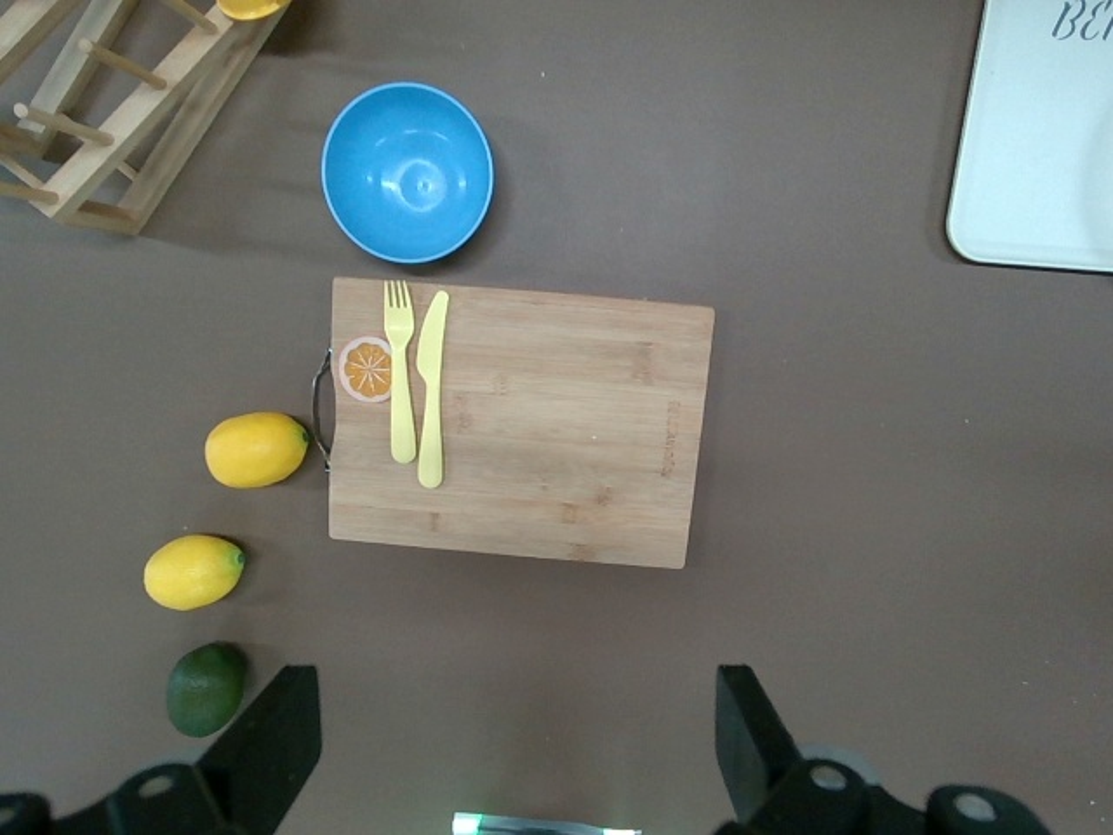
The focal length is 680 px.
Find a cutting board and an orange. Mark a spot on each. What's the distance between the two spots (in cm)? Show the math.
Cutting board: pixel (574, 395), depth ≈ 59.0 cm
Orange: pixel (366, 360), depth ≈ 58.5 cm
Offset in the image plane ≈ 18.4 cm
Depth offset = 59.0 − 58.5 = 0.5 cm
Total distance = √(offset in the image plane² + depth offset²) = √(18.4² + 0.5²) = 18.4 cm
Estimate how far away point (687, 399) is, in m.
0.589
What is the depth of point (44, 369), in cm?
60.5
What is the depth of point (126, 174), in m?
0.554
